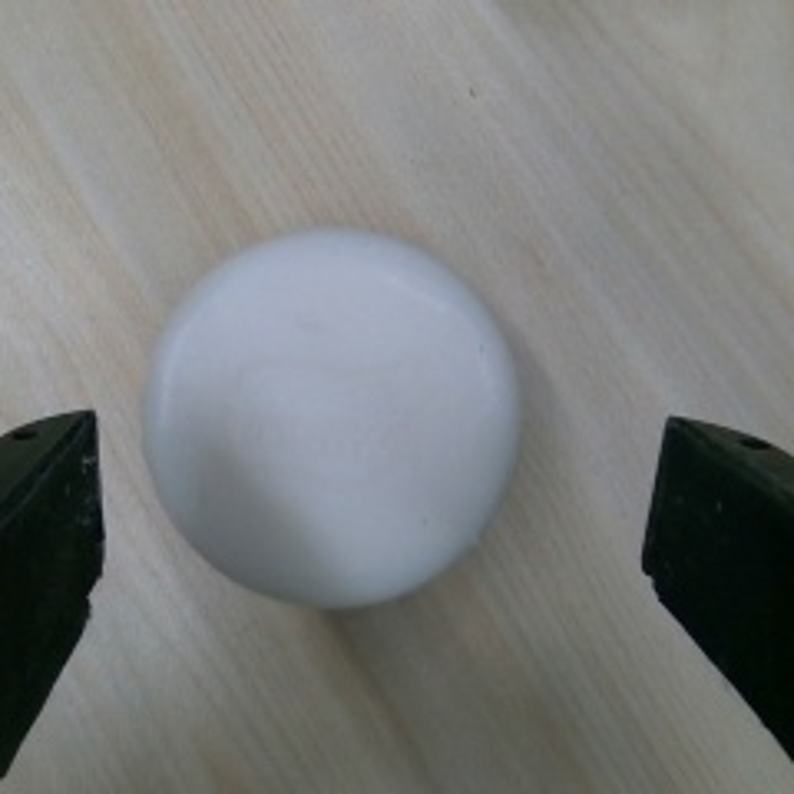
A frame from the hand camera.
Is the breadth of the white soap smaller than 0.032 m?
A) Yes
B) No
B
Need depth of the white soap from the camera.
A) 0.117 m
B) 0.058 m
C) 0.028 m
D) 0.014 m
A
